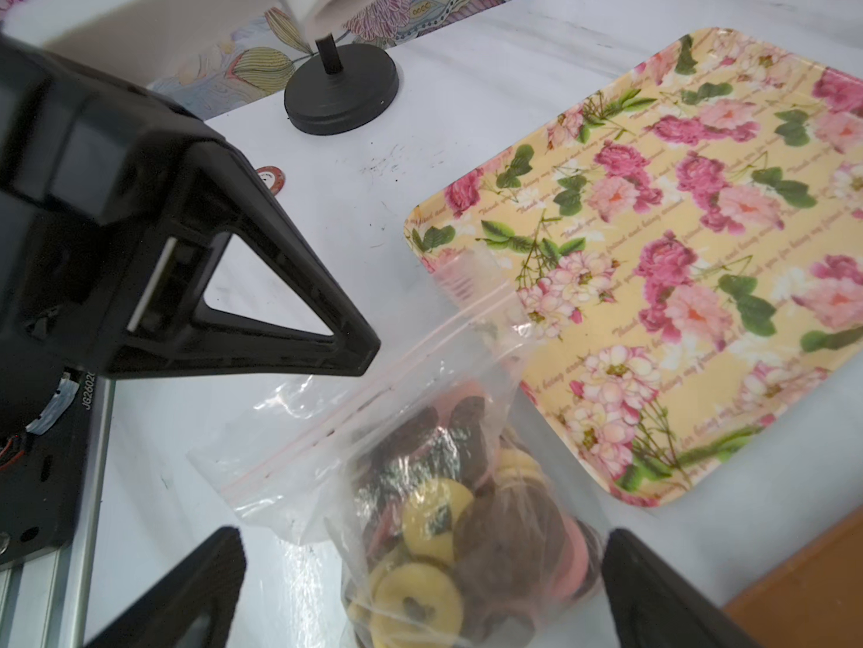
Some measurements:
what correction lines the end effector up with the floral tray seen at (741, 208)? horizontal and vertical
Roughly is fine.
right: 190 mm; up: 45 mm
